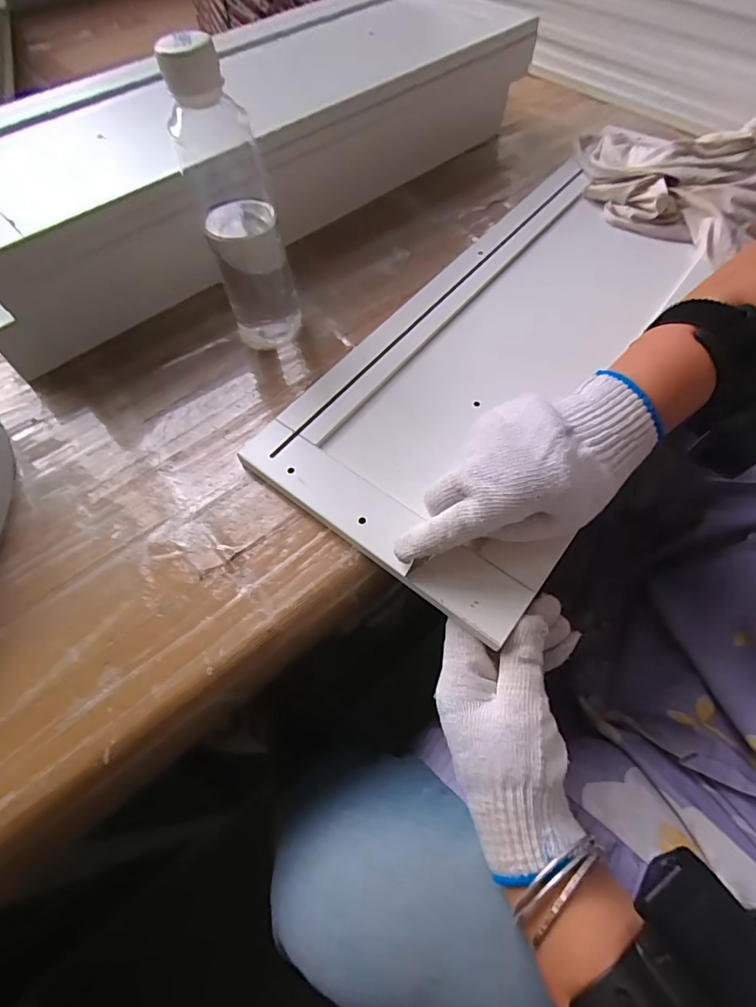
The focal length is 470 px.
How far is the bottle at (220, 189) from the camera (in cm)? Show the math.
Edge pixels: (175, 32), (284, 344)
Real span ≈ 23.5 cm
Apparent span = √((284 − 175)² + (344 − 32)²) = 330 px
Distance from the camera = focal length × real span ÷ apparent span = 470 × 23.5 ÷ 330 = 33.5 cm
